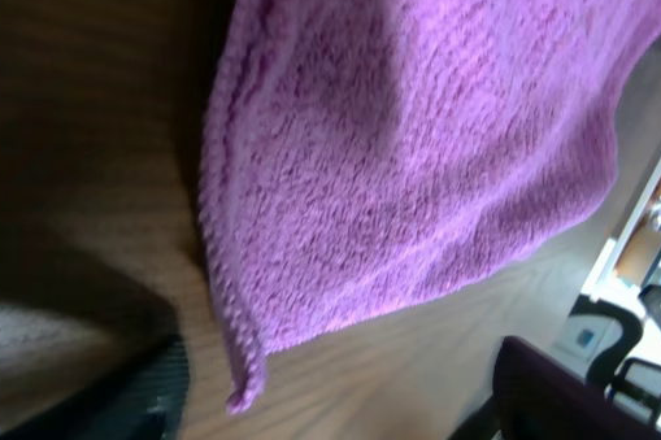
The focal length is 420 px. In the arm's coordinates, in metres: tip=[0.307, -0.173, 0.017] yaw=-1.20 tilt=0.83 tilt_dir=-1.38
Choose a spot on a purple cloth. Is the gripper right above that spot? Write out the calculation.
Purple cloth: pixel (409, 143)
Going straight down, the gripper lands at: (259, 298)
Error right in the picture ≈ 0.061 m
Error up in the picture ≈ 0.024 m
Picture right, in the arm's axes = (cos(yaw), sin(yaw)) = (cos(-1.20), sin(-1.20)) = (0.362, -0.932)
Picture up, in the arm's axes = (-sin(yaw), cos(yaw)) = (0.932, 0.362)
Move = error right × picture right + error up × picture up = 0.061 × (0.362, -0.932) + 0.024 × (0.932, 0.362) = (0.044, -0.048) m
Target = tip + move = (0.307, -0.173) + (0.044, -0.048) = (0.351, -0.221) m
Distance to move = √(0.044² + (-0.048)²) = 0.065 m
Lined up (within 0.02 m)? 0.065 ≥ 0.02, so no
